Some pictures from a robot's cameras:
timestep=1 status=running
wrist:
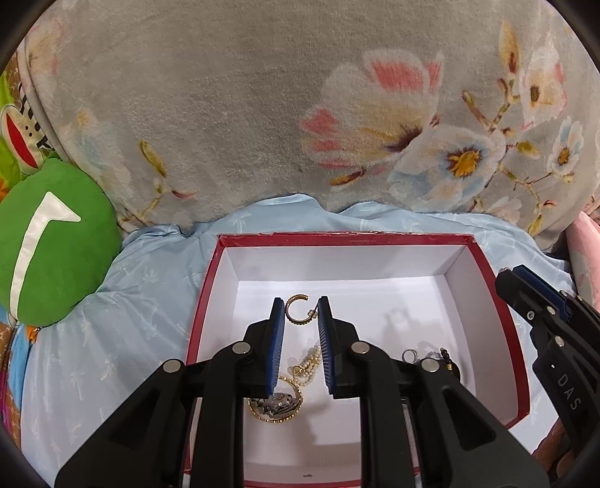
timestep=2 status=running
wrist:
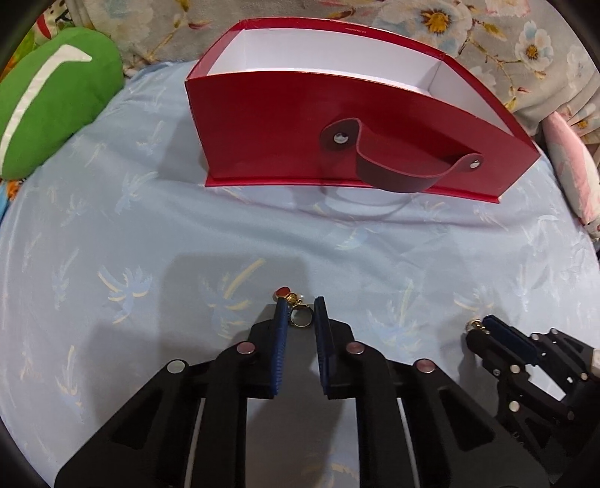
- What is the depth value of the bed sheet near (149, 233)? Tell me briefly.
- Its depth is about 5.7 inches.
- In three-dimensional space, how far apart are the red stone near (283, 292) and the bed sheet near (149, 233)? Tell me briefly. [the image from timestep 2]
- Roughly 4.2 inches.
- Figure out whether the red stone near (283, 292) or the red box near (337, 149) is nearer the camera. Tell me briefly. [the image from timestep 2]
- Closer: the red stone
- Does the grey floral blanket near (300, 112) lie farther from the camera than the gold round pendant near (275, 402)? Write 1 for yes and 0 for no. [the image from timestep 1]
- 1
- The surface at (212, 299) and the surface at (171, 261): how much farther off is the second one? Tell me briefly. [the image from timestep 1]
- I'd say 3.8 inches.
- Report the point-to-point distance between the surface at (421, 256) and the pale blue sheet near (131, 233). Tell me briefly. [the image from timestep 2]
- Best guess: 8.6 inches.
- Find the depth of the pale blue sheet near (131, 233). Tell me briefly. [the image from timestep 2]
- 5.6 inches.
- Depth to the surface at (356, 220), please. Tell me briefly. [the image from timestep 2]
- About 6.5 inches.
